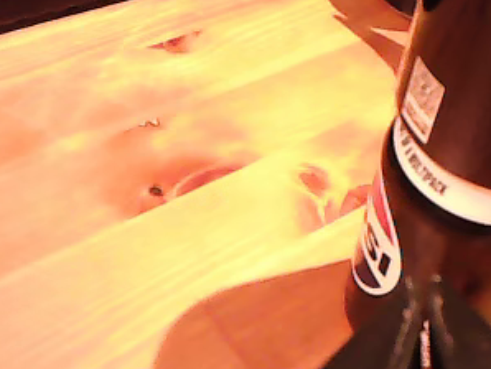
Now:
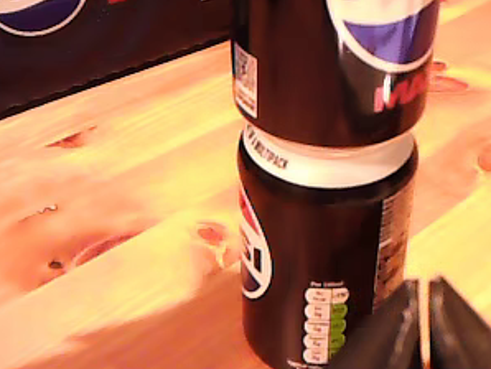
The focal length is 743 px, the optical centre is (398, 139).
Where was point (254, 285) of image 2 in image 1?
[373, 283]
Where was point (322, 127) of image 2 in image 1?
out of view
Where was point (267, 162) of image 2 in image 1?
[422, 181]
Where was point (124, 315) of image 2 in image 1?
[222, 262]
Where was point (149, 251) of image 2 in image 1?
[250, 191]
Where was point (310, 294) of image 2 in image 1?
hidden
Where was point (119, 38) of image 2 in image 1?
out of view
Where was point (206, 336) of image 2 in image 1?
[303, 301]
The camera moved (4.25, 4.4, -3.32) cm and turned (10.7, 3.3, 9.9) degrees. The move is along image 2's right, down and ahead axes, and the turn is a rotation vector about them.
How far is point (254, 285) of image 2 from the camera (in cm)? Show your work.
In image 1: (373, 283)
Lens distortion: small
With the camera's turn undone = (373, 283) rotated by (-10.7, -3.3, -9.9) degrees = (367, 440)
Shift in y = 440 - 285 = 155 px
Pixels from centre = 440 - 139 = 301 px
Depth = (focal length * move down - pixels from centre * move ahead) / shift = (743 * 4.4 - 301 * (-3.32)) / 155 = (3269.2 - (-999.32)) / 155 = 4268.52 / 155 = 27.5 cm
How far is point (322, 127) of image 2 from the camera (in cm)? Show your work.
In image 1: out of view, so can't triangulate
Estimated depth ~ 22.4 cm
